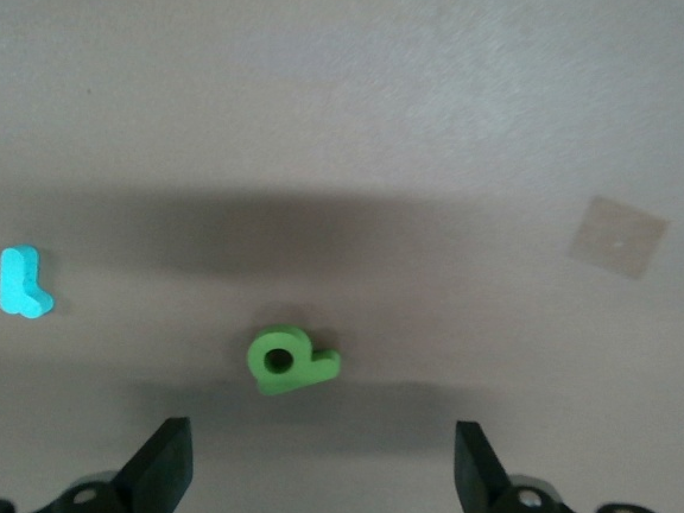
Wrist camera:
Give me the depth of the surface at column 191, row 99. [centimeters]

About 16.4 cm

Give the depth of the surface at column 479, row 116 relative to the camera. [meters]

About 0.159 m

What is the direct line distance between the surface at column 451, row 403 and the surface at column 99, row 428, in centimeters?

About 14.8 cm

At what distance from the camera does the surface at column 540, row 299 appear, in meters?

About 0.170 m

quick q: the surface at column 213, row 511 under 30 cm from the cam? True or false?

True

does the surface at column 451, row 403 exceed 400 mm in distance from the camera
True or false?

False

